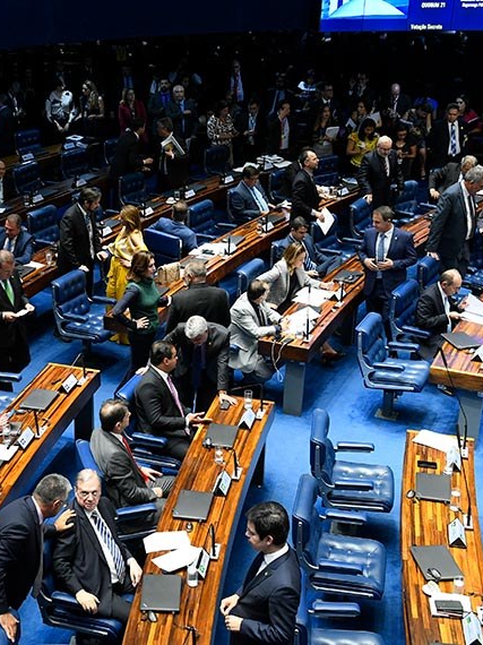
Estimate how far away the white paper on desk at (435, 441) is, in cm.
697.3
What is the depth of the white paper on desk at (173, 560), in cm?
567.6
